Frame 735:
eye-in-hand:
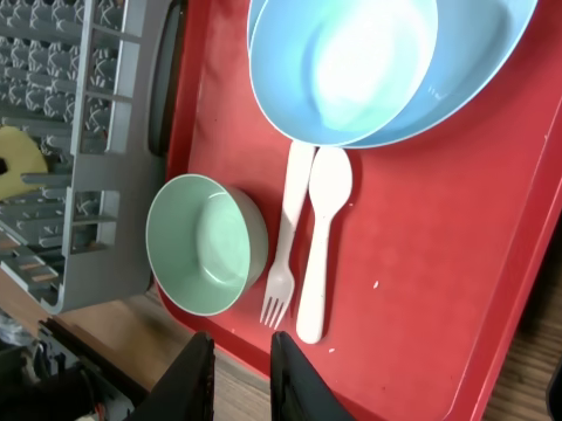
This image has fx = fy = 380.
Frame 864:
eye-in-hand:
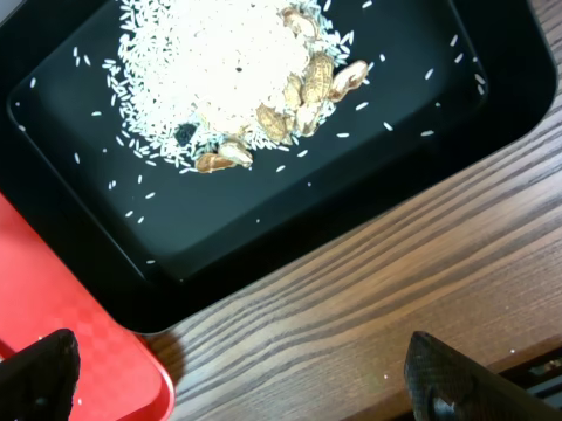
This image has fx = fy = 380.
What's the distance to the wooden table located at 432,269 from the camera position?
The wooden table located at 432,269 sits about 263 mm away.

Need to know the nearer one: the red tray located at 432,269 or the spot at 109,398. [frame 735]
The red tray located at 432,269 is nearer the lens.

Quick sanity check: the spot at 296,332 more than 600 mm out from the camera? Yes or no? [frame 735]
No

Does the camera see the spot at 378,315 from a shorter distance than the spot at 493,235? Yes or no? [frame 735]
No

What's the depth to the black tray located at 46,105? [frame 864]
222 mm from the camera.

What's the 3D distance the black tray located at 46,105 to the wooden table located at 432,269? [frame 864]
271 mm or so.

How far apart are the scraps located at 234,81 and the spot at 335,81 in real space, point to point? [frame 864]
I get 56 mm.

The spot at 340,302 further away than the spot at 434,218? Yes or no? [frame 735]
Yes

